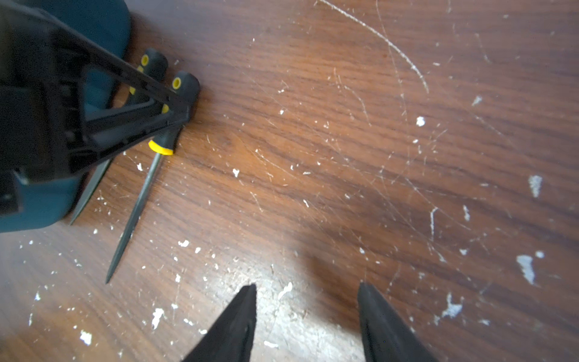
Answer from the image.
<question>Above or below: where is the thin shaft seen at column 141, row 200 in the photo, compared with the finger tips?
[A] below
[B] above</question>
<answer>[B] above</answer>
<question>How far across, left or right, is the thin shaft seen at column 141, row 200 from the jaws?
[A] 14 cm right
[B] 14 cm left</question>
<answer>[B] 14 cm left</answer>
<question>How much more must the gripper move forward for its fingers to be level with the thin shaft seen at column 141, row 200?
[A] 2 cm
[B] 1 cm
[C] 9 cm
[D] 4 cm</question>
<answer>[C] 9 cm</answer>
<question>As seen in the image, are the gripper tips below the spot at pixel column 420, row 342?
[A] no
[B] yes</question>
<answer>[A] no</answer>
